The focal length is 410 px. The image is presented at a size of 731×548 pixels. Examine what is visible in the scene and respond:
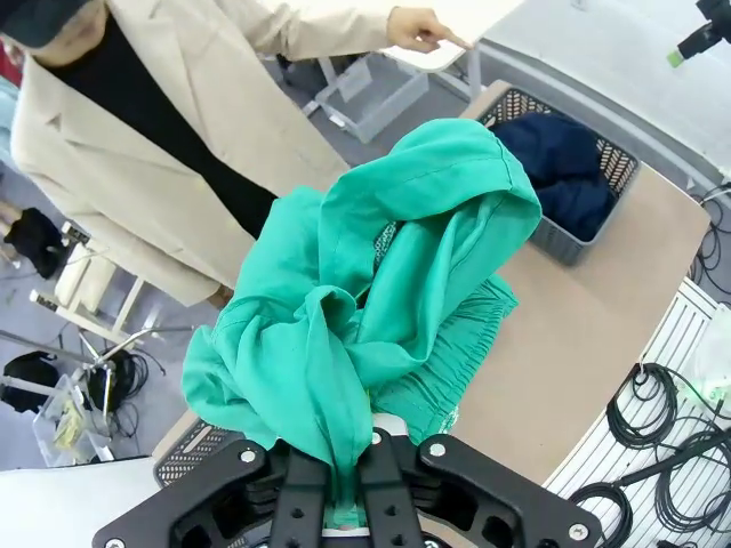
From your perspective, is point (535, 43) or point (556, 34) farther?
point (535, 43)

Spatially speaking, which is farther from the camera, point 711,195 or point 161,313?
point 161,313

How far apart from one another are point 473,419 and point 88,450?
2097 mm

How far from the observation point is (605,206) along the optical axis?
655 mm

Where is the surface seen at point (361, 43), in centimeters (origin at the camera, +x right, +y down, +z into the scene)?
(-1.1, -44.4, 70.4)

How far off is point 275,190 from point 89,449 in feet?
6.321

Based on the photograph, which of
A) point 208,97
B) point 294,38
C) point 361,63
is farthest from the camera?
point 361,63

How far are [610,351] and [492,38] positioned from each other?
6.530 ft

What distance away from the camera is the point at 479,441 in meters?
0.650

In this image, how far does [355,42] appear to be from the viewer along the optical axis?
2.310 ft

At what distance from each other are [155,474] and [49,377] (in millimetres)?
2119

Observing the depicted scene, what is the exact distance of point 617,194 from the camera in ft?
2.266

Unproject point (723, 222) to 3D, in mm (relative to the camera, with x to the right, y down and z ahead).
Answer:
(1644, -259, 1395)

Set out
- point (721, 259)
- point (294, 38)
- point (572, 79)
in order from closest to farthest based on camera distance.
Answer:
1. point (294, 38)
2. point (721, 259)
3. point (572, 79)

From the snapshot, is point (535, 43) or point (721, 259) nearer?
point (721, 259)

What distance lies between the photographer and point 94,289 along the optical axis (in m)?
1.940

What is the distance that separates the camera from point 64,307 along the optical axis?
166.3cm

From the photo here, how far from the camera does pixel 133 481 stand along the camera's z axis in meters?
1.400

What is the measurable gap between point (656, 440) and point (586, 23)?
1689 mm

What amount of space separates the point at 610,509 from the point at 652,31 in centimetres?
168.5

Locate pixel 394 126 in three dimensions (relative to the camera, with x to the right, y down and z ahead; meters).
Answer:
(0.137, -0.768, 2.007)

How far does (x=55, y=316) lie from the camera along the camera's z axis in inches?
89.31

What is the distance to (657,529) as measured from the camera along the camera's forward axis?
600 mm
